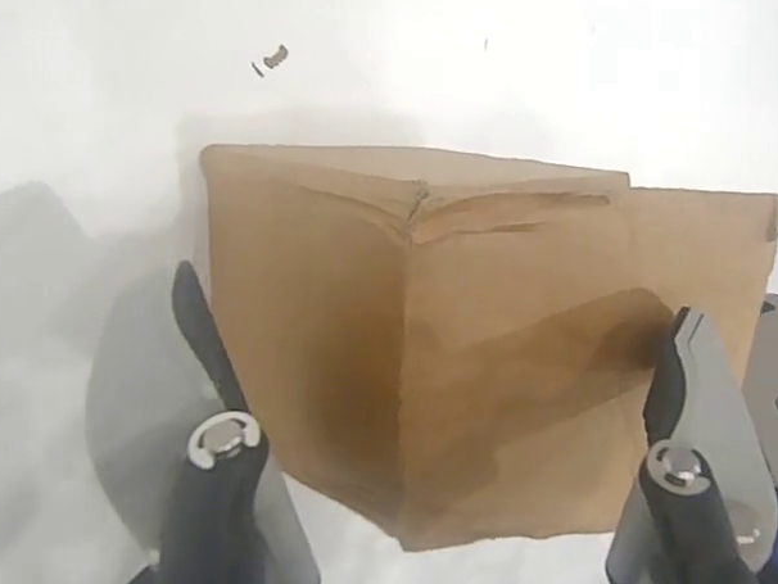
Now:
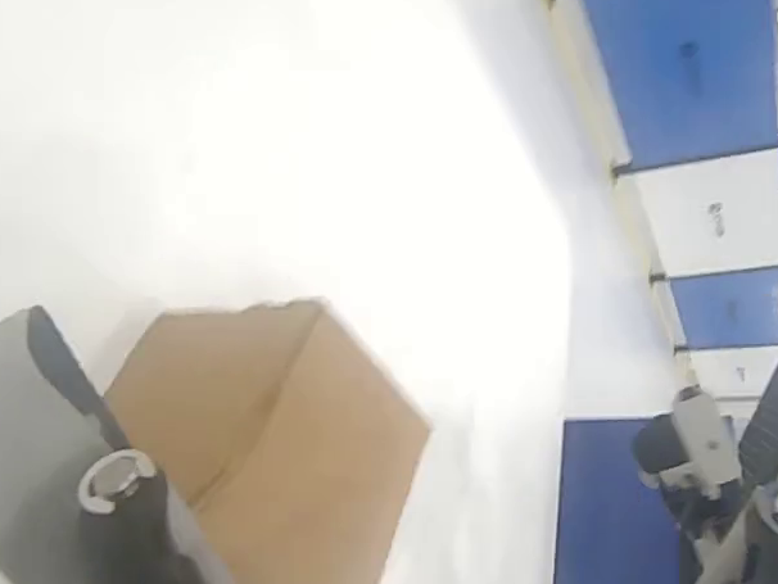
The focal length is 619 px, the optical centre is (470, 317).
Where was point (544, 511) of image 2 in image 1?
hidden
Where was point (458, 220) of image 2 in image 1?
[704, 52]
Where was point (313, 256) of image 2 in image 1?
[522, 20]
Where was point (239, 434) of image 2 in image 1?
moved
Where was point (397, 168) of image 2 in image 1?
out of view
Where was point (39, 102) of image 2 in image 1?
out of view
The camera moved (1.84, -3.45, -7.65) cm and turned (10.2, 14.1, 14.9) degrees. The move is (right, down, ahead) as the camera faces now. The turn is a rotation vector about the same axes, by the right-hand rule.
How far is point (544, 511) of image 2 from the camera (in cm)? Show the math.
In image 1: hidden, so can't triangulate
Depth by eye ≈ 62.6 cm
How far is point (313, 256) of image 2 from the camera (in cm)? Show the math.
In image 1: (522, 20)
Lens distortion: small
With the camera's turn undone = (522, 20) rotated by (-10.2, -14.1, -14.9) degrees = (310, 156)
Shift in y = 156 - 256 = -100 px
Pixels from centre = 156 - 317 = -161 px
Depth = (focal length · move down - pixels from centre · move ahead) / shift = (619 · (-3.45) - (-161) · (-7.65)) / (-100) = (-2135.55 - 1231.65) / (-100) = -3367.2 / (-100) = 33.7 cm
